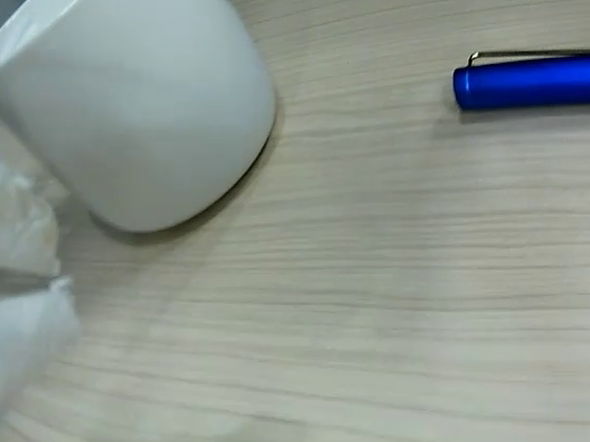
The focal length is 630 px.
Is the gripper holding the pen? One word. No
Let me know the depth of the mug near (141, 102). Reply in plain English. Its depth is about 0.157 metres.
between pixel (130, 182) and pixel (26, 155) which is further from camera
Reply in plain English. The farther one is pixel (26, 155).
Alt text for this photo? A smooth white cup-like object and a shiny blue pen on a pale wood-grain surface.
Pixel (570, 190) is it farther from camera than pixel (313, 118)? No
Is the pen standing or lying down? The pen is lying down on the surface.
How far from the mug near (141, 102) is pixel (313, 118)? Reply in plain English. roughly 0.062 metres
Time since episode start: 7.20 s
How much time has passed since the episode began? 7.20 s have passed since the episode began.
